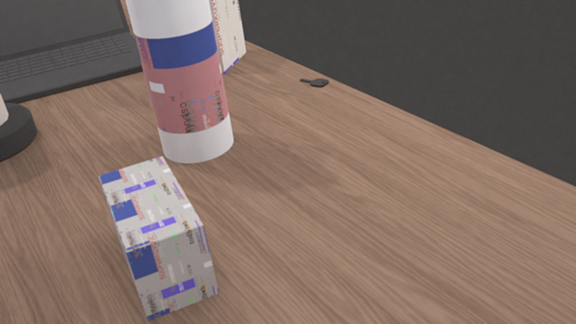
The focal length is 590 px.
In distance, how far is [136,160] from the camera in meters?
0.72

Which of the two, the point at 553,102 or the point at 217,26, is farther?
the point at 553,102

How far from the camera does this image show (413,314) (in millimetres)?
457

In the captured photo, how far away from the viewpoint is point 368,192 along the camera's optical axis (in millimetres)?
606

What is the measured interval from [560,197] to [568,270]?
0.11 meters

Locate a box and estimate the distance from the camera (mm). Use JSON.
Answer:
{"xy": [159, 237], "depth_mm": 454}

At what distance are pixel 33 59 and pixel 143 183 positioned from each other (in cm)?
65.9

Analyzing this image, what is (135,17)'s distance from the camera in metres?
0.62

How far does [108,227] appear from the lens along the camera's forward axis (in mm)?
602

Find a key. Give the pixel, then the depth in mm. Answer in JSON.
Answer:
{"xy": [316, 82], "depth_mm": 855}

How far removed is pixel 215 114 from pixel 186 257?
0.25 metres

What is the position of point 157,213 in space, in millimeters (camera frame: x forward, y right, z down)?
(483, -107, 43)

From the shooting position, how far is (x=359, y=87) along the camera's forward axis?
7.837ft

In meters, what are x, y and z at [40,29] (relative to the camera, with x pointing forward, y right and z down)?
(1.089, -0.460, -0.247)

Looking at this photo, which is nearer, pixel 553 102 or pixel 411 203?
pixel 411 203

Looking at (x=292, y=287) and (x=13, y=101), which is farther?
(x=13, y=101)

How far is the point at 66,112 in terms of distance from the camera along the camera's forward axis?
86.8 cm

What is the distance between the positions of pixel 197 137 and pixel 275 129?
0.371 feet

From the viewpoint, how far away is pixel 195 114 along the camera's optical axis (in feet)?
2.19

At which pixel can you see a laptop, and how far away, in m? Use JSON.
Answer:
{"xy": [62, 46], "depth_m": 1.104}
